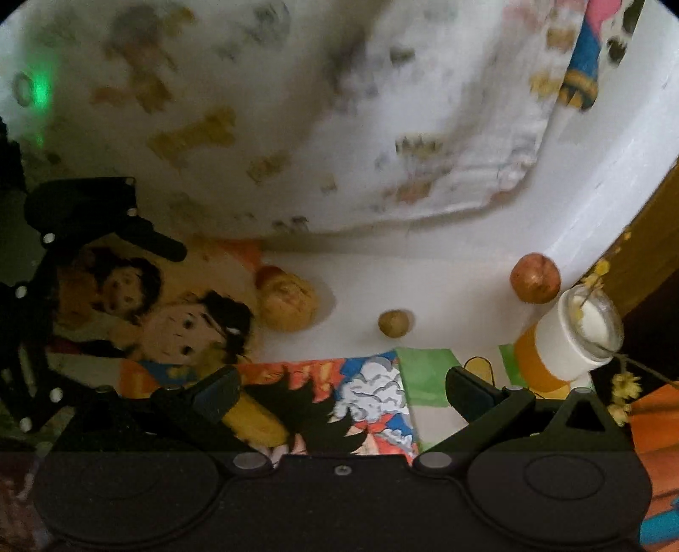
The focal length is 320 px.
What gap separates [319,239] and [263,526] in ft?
1.056

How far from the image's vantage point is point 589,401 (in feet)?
0.227

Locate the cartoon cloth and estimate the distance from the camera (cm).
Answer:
(374,390), 28.0 cm

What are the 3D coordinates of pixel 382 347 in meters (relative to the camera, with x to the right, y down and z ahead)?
(0.039, 0.053, 0.306)

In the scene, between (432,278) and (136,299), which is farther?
(432,278)

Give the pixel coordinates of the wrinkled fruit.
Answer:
[288, 307]

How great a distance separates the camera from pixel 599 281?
23.8 centimetres

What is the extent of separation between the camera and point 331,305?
0.324m

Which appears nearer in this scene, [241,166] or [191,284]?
[241,166]

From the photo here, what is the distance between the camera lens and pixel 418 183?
0.248 metres

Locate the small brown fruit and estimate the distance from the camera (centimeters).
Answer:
[394, 323], 30.0 centimeters

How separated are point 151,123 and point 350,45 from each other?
5.89 inches

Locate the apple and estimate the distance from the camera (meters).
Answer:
(534, 278), 0.326 meters

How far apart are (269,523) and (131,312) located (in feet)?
1.063

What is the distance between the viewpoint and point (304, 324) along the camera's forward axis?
282 mm

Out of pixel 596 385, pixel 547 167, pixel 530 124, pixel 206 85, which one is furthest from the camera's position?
pixel 596 385

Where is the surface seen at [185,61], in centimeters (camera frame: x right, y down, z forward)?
(-10.0, -14.6, 14.2)

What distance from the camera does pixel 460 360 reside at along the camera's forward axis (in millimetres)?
310

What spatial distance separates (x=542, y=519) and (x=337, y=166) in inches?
10.07

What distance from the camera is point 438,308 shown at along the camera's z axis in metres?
0.341

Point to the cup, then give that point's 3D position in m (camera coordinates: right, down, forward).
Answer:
(572,335), at (0.209, 0.038, 0.233)

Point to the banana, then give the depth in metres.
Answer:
(254, 418), 0.227 metres

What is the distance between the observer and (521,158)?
0.227 metres
